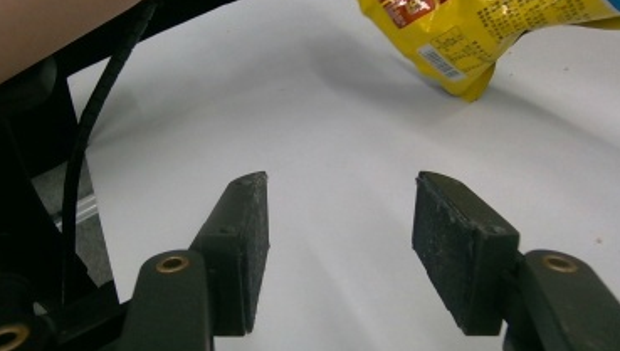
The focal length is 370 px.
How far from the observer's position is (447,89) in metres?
0.246

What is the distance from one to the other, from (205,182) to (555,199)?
0.691ft

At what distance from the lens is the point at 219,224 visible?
0.076 m

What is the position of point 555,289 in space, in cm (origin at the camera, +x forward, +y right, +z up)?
(5.9, 4.1, -1.9)

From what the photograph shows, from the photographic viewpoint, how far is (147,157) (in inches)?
10.98

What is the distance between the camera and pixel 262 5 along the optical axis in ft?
1.281

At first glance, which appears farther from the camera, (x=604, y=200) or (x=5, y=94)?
(x=5, y=94)

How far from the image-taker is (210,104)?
0.304 m

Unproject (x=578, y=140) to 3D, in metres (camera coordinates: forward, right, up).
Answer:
(0.212, 0.158, 0.021)

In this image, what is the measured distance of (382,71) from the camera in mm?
289

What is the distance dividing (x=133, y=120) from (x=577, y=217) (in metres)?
0.320

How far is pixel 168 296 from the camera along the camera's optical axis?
0.060 meters

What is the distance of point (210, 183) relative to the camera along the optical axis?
0.249 metres

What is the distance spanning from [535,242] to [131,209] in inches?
9.59

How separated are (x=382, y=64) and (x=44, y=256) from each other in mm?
354

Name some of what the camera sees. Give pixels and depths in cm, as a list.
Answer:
- pouch [479,24]: 20.2 cm

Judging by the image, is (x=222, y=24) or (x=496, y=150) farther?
(x=222, y=24)
